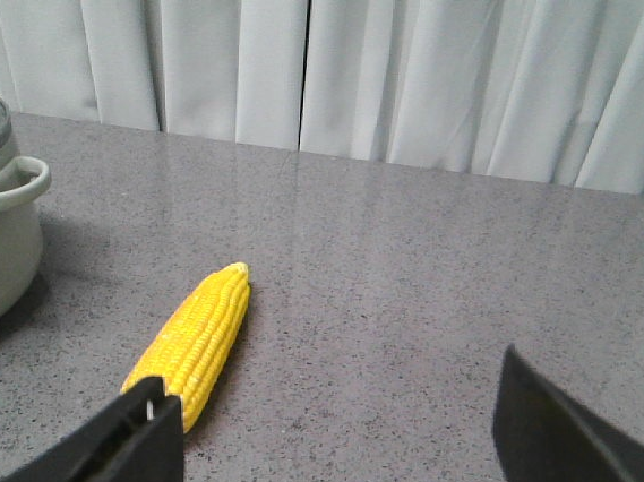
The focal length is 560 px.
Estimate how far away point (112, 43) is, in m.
0.733
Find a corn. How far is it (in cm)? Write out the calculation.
Pixel: (186, 355)
Endpoints: (169, 319), (226, 355)
Apparent size = sqrt((226 - 169)^2 + (355 - 319)^2) = 67 px
Actual size ≈ 4.7 cm
Distance from the camera = focal length * actual size / apparent size = 560 * 4.7 / 67 = 39.3 cm
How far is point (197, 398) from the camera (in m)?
0.344
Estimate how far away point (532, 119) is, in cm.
73.3
